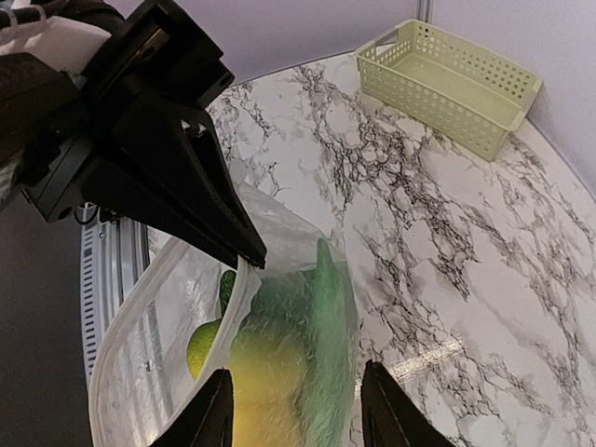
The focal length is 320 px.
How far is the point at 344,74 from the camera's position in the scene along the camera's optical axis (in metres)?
0.588

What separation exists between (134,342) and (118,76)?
386 mm

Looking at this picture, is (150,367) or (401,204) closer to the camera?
(150,367)

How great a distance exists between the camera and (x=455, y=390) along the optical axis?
294 mm

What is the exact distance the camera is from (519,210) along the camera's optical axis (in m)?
0.387

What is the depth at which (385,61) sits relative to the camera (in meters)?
0.554

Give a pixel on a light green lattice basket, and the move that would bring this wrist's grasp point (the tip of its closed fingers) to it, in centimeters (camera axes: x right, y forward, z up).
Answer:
(447, 78), offset (31.3, 45.2, 33.6)

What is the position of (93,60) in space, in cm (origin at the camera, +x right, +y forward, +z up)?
(-7.1, 9.1, 5.8)

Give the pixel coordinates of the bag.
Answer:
(290, 326)

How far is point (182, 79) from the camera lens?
4.96 inches

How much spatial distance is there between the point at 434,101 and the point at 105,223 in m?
0.572

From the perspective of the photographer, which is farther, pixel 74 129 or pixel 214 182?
pixel 214 182

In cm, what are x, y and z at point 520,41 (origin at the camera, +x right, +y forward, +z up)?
(43.0, 42.6, 33.5)

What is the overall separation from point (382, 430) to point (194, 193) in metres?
0.099

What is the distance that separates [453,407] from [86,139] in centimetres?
39.6

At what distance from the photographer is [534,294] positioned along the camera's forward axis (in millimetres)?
327

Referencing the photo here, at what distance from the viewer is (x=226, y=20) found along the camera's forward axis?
1.832 ft

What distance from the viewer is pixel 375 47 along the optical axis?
20.09 inches

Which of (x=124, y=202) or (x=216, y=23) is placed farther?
(x=216, y=23)
